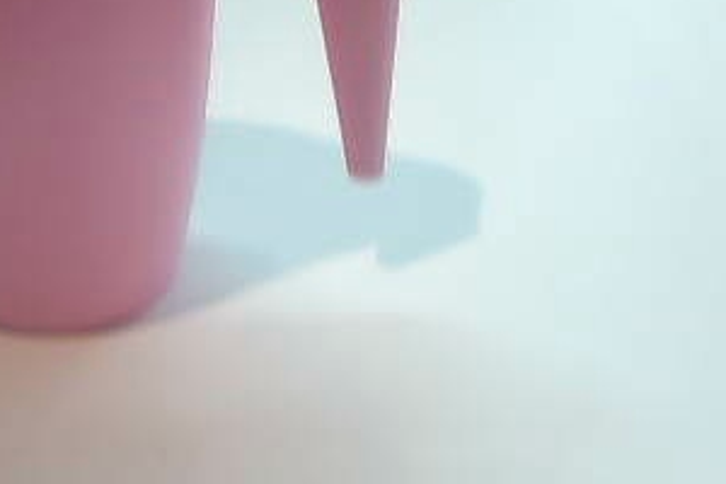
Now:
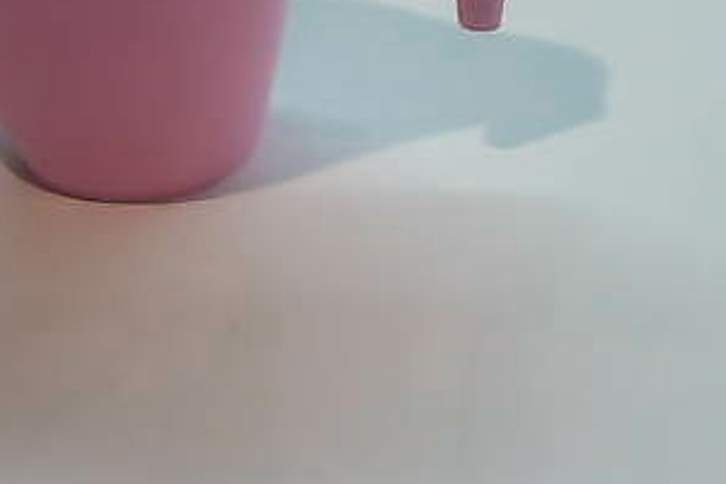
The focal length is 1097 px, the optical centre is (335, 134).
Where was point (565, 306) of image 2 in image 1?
[444, 418]
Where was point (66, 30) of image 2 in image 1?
[5, 202]
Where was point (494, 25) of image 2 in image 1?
[378, 175]
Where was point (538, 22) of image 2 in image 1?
[420, 142]
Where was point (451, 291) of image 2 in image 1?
[348, 410]
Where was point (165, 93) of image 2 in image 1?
[94, 246]
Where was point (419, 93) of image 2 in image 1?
[319, 217]
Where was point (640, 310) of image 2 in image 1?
[506, 420]
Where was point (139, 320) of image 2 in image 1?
[77, 451]
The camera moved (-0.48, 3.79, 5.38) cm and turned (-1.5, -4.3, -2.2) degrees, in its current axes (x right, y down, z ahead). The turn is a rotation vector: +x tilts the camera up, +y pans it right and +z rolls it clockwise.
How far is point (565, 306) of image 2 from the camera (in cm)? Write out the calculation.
In image 1: (444, 418)
Lens distortion: small
Corrected for the turn = (444, 418) rotated by (1.5, 4.3, 2.2) degrees = (516, 396)
Parallax in y = 396 − 306 = 90 px
Pixels from centre = 396 − 134 = 262 px
Depth = (focal length × move down − pixels from centre × move ahead) ÷ parallax = (1097 × 3.79 − 262 × 5.38) ÷ 90 = (4157.63 − 1409.56) ÷ 90 = 2748.07 ÷ 90 = 30.5 cm
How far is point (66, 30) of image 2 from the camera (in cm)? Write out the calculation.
In image 1: (5, 202)
Lens distortion: small
Corrected for the turn = (5, 202) rotated by (1.5, 4.3, 2.2) degrees = (92, 161)
Parallax in y = 161 − 30 = 131 px
Pixels from centre = 161 − 134 = 27 px
Depth = (focal length × move down − pixels from centre × move ahead) ÷ parallax = (1097 × 3.79 − 27 × 5.38) ÷ 131 = (4157.63 − 145.26) ÷ 131 = 4012.37 ÷ 131 = 30.6 cm
